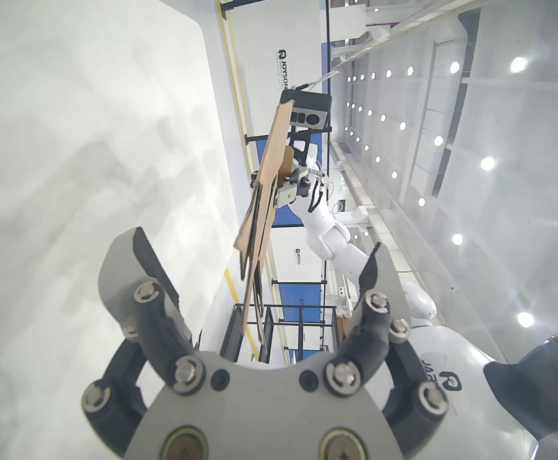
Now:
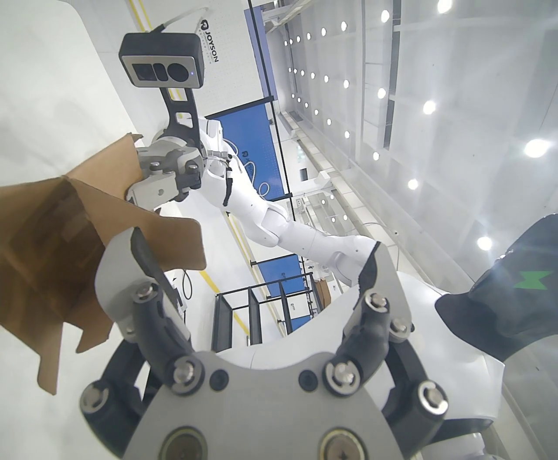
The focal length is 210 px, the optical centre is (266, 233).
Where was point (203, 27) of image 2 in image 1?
[281, 56]
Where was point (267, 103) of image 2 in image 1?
[325, 133]
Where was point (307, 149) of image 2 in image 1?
[350, 181]
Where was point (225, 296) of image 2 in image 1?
[242, 307]
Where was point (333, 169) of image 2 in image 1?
[373, 206]
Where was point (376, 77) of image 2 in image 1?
[435, 124]
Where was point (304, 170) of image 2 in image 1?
[343, 201]
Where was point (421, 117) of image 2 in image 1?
[477, 171]
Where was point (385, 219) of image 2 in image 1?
[419, 269]
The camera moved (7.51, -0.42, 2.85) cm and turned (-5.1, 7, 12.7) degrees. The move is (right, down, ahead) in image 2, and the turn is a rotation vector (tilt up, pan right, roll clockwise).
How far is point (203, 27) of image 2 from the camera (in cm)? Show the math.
Same point in image 1: (281, 56)
Lens distortion: too large to triangulate
Estimated depth ≈ 208.2 cm
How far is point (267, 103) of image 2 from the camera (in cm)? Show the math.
Same point in image 1: (325, 133)
Lens distortion: small
Without the rotation = (325, 133) rotated by (5.1, -7, -12.7) degrees = (275, 103)
Parallax in x = 275 - 267 = 8 px, too small to triangulate
Estimated depth ≈ 259.8 cm
